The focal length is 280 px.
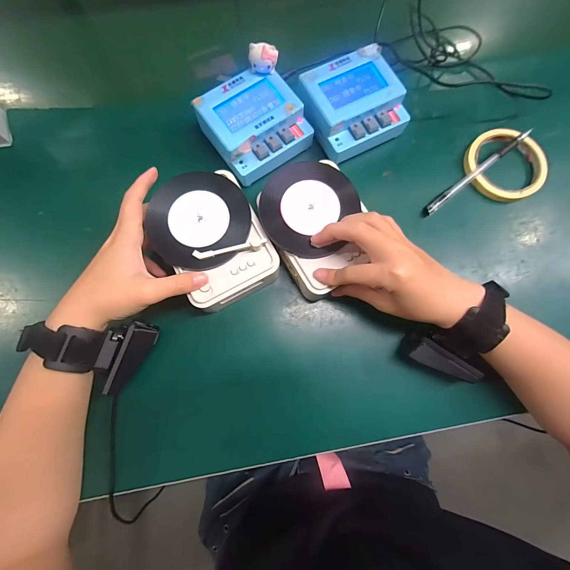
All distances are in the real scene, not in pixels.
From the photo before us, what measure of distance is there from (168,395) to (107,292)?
13.9 cm

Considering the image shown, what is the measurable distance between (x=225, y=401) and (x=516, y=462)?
950 millimetres

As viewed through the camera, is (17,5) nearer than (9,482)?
No

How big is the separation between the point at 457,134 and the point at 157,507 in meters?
1.29

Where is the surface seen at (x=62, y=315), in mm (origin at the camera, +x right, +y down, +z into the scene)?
(-181, 24, 227)

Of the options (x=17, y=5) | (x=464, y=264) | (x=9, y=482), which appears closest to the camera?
(x=9, y=482)

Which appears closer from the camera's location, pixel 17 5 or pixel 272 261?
pixel 272 261

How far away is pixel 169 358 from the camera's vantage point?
31.3 cm

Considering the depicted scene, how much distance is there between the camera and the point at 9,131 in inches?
13.26

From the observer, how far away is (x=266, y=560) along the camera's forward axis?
218 mm

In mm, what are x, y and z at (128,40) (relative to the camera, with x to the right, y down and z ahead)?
(-306, -479, 550)

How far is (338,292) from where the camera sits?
0.29m

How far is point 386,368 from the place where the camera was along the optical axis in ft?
1.01

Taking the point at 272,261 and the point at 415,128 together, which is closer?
the point at 272,261

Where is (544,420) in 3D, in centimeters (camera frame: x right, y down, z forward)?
(25.2, 13.2, 27.2)

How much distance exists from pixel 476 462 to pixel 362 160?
1.04 meters

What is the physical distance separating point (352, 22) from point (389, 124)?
8.11 inches

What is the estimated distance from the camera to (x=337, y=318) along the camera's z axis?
1.022 ft

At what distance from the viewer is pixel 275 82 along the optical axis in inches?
12.36

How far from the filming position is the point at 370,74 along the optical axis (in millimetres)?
321

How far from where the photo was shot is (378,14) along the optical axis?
0.38 metres

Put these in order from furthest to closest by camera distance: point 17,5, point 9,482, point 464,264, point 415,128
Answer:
point 17,5 > point 415,128 > point 464,264 > point 9,482

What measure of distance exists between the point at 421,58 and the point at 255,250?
1.175 ft
